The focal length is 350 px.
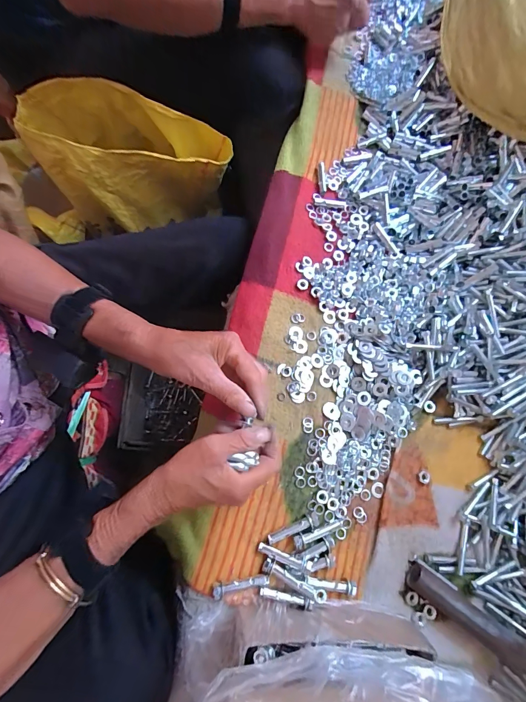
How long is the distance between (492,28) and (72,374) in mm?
739

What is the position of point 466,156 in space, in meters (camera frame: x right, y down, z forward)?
(0.283, -0.269, 0.482)

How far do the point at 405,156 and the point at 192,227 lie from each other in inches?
12.84

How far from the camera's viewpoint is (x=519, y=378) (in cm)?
40.8

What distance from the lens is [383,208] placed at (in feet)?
1.527

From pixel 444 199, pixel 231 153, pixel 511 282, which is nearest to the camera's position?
pixel 511 282

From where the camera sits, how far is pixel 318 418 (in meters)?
0.408

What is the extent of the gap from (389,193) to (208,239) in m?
0.253

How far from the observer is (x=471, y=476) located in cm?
41.1

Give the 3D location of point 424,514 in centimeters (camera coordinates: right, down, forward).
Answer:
(18.3, 18.5, 39.5)

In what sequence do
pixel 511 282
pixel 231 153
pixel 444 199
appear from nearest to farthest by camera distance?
1. pixel 511 282
2. pixel 444 199
3. pixel 231 153

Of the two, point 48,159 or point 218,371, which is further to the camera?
point 48,159

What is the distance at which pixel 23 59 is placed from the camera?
582 mm

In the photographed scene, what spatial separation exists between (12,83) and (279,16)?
501 millimetres

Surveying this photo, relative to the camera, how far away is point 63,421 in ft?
1.755

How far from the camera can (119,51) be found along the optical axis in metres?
0.533

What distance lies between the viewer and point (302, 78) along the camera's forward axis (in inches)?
19.74

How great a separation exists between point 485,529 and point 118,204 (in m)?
0.678

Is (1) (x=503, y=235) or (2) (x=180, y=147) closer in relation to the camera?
(1) (x=503, y=235)

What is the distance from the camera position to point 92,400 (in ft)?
1.911

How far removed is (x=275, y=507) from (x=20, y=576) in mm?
232

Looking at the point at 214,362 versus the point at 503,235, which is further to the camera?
the point at 503,235

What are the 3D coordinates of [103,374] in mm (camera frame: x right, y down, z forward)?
(-269, 39, 586)
